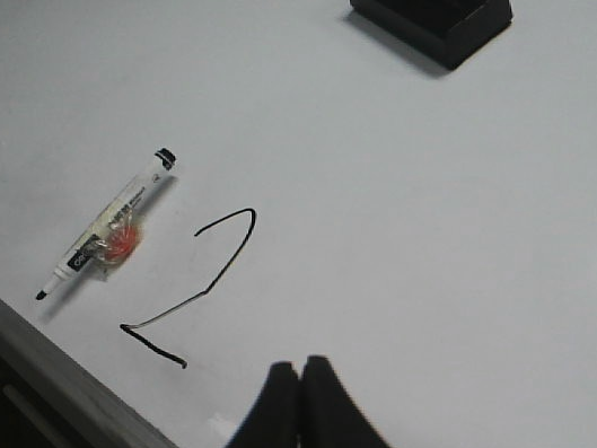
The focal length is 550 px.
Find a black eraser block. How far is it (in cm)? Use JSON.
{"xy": [447, 25], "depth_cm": 34.7}
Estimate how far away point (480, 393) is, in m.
0.25
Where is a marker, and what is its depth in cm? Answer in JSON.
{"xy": [146, 182], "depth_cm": 39.7}
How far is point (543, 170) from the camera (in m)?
0.30
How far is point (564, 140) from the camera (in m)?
0.30
